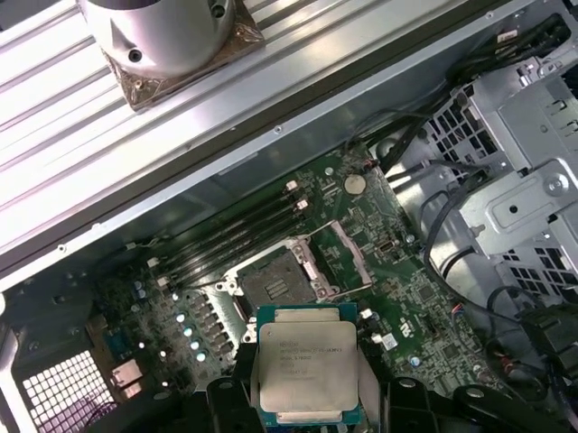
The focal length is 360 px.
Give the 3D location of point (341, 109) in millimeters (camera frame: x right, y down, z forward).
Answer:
(34, -68, 219)

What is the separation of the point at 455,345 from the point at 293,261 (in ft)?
0.56

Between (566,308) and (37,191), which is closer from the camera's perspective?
(566,308)

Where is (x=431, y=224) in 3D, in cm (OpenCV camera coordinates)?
(14.4, 0.4, 35.6)

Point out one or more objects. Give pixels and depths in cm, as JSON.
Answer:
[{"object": "drive cage", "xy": [515, 189], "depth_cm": 26.2}, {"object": "cpu cover", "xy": [348, 260], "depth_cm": 34.2}, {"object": "motherboard", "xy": [397, 299], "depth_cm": 33.8}]

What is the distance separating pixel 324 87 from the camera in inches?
7.95

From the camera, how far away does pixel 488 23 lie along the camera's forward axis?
20.4cm

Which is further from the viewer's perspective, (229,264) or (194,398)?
(229,264)

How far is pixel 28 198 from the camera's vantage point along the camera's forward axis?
1.217ft

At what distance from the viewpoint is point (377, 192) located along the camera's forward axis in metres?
0.35

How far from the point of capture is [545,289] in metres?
0.31

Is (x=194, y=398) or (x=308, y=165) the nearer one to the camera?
(x=194, y=398)

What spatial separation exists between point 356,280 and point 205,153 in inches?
7.98

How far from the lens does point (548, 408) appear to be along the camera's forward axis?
1.039ft

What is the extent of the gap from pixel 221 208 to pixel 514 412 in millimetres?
284

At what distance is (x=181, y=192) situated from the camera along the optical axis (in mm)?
203

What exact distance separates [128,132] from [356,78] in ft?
0.89

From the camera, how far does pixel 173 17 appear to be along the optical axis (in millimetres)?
310
